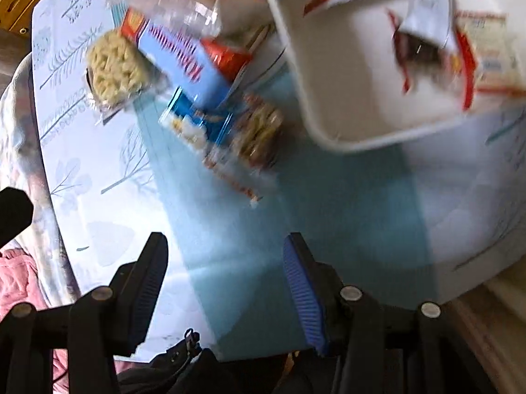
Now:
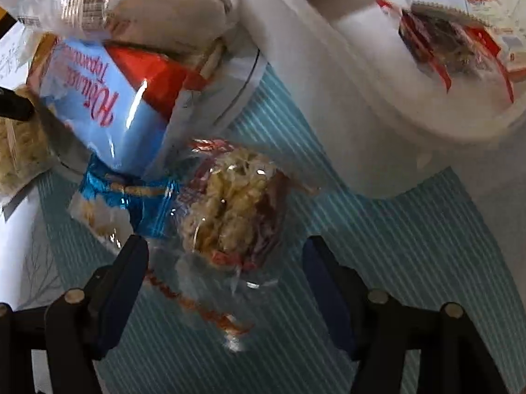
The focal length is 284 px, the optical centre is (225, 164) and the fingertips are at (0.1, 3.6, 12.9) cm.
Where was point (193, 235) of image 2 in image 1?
[239, 147]
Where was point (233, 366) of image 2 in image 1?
[250, 218]
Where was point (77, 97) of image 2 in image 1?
[172, 59]
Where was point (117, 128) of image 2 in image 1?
[201, 84]
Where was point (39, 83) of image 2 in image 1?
[136, 37]
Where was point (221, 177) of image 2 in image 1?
[255, 120]
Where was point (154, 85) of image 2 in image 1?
[225, 66]
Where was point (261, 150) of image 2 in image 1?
[280, 104]
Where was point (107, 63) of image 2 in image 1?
[195, 46]
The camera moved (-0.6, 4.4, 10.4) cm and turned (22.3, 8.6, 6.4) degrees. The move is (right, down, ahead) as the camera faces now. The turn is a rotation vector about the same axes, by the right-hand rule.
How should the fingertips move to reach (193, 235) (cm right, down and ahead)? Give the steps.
In image 1: (239, 147)
Lens distortion: too large to triangulate
Depth ~ 11.4 cm
Right of the camera = (x - centre x) * depth / focal length = (193 - 225) * 11.4 / 284 = -1.3 cm
Down from the camera = (y - centre y) * depth / focal length = (235 - 164) * 11.4 / 284 = 2.9 cm
From the fingertips = (right, down, depth) - fingertips = (-1.3, 2.9, 11.4) - (0.1, 3.6, 12.9) = (-1.4, -0.7, -1.5) cm
Between the fingers? maybe
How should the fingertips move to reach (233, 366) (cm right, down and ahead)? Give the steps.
In image 1: (250, 218)
Lens distortion: too large to triangulate
Depth ~ 11.1 cm
Right of the camera ~ 0.4 cm
Down from the camera ~ 9.7 cm
From the fingertips = (right, down, depth) - fingertips = (0.4, 9.7, 11.1) - (0.1, 3.6, 12.9) = (0.3, 6.1, -1.8) cm
Between the fingers? no
